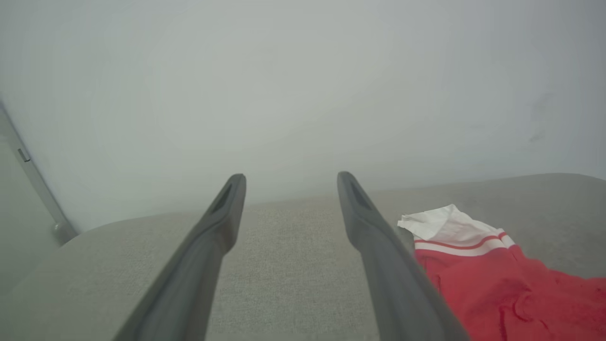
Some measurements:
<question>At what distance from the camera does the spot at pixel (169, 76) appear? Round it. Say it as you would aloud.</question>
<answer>twenty-one inches</answer>
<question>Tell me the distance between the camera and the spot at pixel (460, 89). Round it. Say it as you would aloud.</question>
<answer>twenty-three inches</answer>
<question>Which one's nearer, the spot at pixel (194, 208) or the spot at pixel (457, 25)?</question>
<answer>the spot at pixel (457, 25)</answer>
